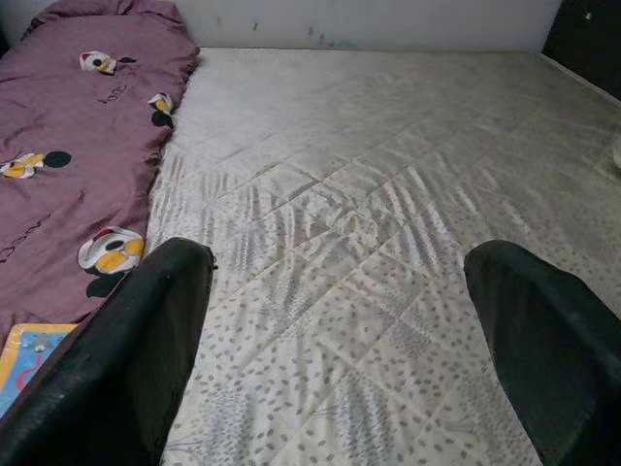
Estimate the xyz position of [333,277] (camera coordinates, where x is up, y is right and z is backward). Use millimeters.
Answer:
(-67, 32, -569)

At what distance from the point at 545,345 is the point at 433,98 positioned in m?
1.103

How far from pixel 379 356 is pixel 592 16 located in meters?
1.306

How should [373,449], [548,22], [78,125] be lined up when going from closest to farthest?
1. [373,449]
2. [78,125]
3. [548,22]

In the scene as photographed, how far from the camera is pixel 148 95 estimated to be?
916mm

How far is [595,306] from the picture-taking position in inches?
2.69

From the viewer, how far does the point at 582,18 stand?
1.219 meters

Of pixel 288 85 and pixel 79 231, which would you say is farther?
pixel 288 85

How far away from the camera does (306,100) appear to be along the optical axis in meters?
1.013

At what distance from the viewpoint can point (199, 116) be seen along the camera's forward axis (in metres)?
0.921

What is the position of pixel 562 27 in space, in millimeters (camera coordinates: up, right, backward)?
(664, 821, -1297)

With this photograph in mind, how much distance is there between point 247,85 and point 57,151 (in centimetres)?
50.6

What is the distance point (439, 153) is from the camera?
85.0 centimetres

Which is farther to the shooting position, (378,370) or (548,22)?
(548,22)

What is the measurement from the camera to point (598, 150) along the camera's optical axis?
2.964 ft

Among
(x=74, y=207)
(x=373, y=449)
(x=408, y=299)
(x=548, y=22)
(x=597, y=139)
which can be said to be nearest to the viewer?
(x=373, y=449)

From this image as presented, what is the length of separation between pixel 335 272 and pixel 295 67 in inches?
32.49

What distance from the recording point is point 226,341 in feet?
1.590

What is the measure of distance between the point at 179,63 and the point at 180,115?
0.771ft

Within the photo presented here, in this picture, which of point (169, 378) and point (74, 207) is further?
point (74, 207)

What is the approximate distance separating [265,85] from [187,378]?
1.078 metres

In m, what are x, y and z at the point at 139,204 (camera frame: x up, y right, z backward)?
(0.043, -0.279, -0.643)

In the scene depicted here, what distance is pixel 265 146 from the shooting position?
2.745ft
